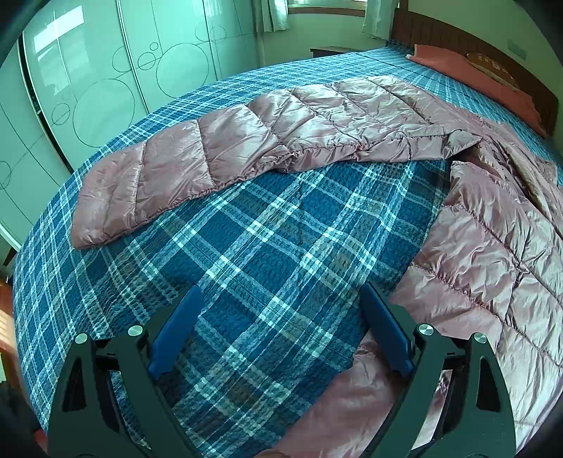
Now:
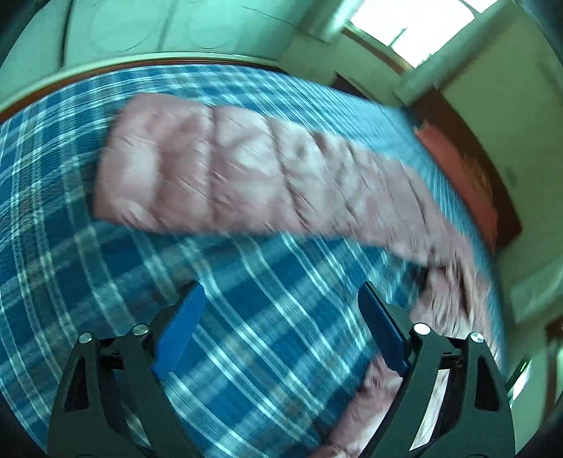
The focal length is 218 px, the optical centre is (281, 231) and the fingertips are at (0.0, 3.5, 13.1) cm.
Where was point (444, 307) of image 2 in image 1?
[490, 201]
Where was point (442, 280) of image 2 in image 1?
[473, 168]
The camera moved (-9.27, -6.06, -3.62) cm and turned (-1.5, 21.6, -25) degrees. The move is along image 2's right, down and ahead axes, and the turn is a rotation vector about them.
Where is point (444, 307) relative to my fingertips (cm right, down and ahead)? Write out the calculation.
Match in image 1: (490, 201)
Lens distortion: too large to triangulate
Estimated depth: about 20.1 cm
Right of the camera: about 20.1 cm
Down from the camera: about 9.4 cm
From the fingertips = (right, down, depth) - fingertips = (20.1, 9.4, 20.1) - (0.0, 3.5, 13.1) = (20.1, 5.9, 7.0) cm
Between the fingers? no
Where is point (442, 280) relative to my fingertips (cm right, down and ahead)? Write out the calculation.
Match in image 1: (473, 168)
Lens distortion: large, but it mostly cancels out here
Corrected for the turn = (473, 168) rotated by (1.5, -21.6, 25) degrees = (369, 230)
Shift in x = 369 - 442 = -73 px
Pixels from centre = 369 - 281 = 88 px
Depth = (focal length * move right - pixels from centre * move ahead) / shift = (218 * (-9.27) - 88 * (-3.62)) / (-73) = (-2020.86 - (-318.56)) / (-73) = -1702.3 / (-73) = 23.3 cm
Right of the camera: about 22.1 cm
Down from the camera: about 6.8 cm
From the fingertips = (right, down, depth) - fingertips = (22.1, 6.8, 23.3) - (0.0, 3.5, 13.1) = (22.1, 3.3, 10.2) cm
Between the fingers? no
